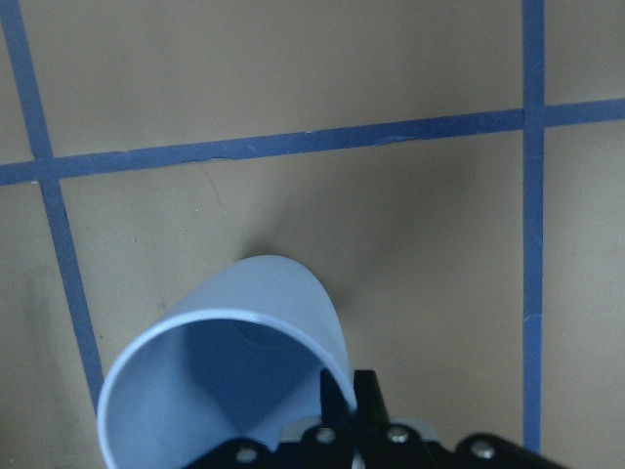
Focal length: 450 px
the depth at point x=423, y=281? Reply in plain English.

Roughly 23.1 cm from the viewpoint.

Distance between point x=159, y=370 and point x=558, y=136 please
Reply in plain English.

Around 20.7 cm, point to point.

Camera distance of point x=471, y=96? Reply in plain English.

21.0 cm.

Does the camera see point x=218, y=90 at a greater distance than point x=159, y=370? (Y/N)

Y

In this picture, how far from the camera is point x=147, y=52? Reply in plain English.

Looks like 20.5 cm.

Need depth of point x=558, y=136 from the camera. Reply in plain English.

Point x=558, y=136 sits about 21.5 cm away.

